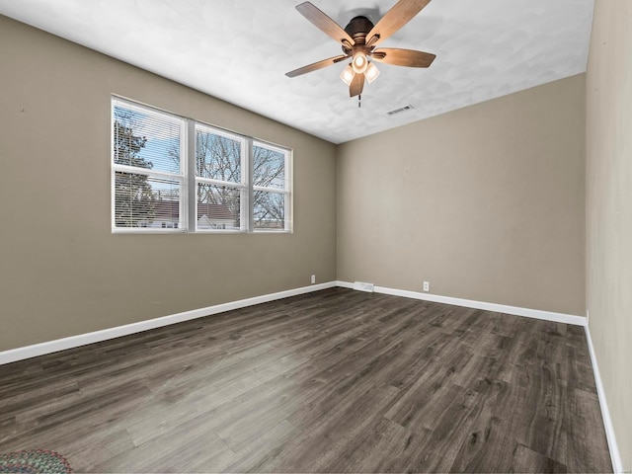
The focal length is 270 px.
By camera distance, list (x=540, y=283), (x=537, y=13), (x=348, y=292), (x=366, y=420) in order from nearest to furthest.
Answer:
(x=366, y=420) < (x=537, y=13) < (x=540, y=283) < (x=348, y=292)

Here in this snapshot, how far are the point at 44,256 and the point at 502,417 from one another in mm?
3735

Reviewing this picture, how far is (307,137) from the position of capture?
16.5ft

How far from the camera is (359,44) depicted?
2.34 meters

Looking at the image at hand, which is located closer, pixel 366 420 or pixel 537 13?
pixel 366 420

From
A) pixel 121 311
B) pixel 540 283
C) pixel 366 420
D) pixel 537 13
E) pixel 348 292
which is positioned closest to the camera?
pixel 366 420

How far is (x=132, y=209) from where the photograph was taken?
9.90ft

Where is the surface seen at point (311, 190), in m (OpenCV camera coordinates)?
(-0.08, -0.87, 5.10)

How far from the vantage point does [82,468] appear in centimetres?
126

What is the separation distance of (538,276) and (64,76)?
220 inches

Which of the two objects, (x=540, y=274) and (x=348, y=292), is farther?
(x=348, y=292)

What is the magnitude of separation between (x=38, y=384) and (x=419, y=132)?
521 cm

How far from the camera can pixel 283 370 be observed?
85.3 inches

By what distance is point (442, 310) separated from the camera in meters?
3.80

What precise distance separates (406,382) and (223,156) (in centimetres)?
347

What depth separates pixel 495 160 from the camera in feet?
12.3

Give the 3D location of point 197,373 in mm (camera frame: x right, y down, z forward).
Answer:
(-918, 1055, 2119)

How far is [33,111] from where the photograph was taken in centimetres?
242

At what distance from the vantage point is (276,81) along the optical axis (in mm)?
3268

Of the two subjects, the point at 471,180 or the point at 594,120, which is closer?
the point at 594,120

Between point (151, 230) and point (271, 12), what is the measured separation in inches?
98.1

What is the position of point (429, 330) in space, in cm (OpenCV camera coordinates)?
(125, 103, 304)

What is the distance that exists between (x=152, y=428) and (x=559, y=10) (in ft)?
13.6
